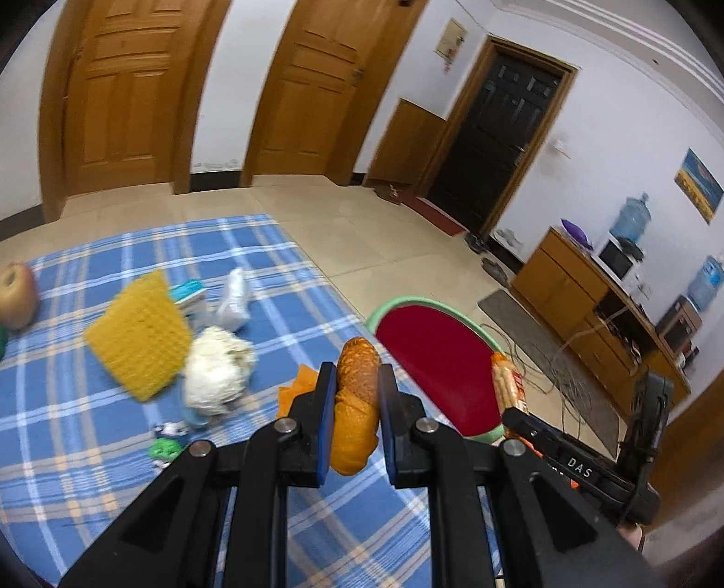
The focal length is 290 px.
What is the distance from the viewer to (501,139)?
2.174 m

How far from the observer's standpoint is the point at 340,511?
6.62 inches

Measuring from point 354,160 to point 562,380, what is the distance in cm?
222.0

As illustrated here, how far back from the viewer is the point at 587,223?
5.558 feet

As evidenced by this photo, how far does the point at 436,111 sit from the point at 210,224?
8.763 ft

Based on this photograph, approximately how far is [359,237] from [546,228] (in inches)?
63.98

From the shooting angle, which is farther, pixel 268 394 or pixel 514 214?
pixel 514 214

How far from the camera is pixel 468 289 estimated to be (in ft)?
5.622

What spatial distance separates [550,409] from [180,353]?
155.5 centimetres

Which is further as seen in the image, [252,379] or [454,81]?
[454,81]

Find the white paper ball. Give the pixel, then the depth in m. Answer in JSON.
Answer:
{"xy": [215, 372], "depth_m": 0.166}

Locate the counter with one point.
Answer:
[110,455]

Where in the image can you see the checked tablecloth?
(76,409)

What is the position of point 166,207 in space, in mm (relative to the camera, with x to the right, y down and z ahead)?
(-1085, -485, 1254)

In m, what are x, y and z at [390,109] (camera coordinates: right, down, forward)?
(0.233, -1.512, 1.969)

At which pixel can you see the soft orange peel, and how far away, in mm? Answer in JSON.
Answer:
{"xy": [356, 400], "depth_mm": 104}

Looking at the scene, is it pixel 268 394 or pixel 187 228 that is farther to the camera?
pixel 187 228

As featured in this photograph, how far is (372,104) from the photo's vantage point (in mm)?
1839

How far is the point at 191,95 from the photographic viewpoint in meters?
1.025

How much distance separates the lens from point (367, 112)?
1891 millimetres

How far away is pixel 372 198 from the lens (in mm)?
2309
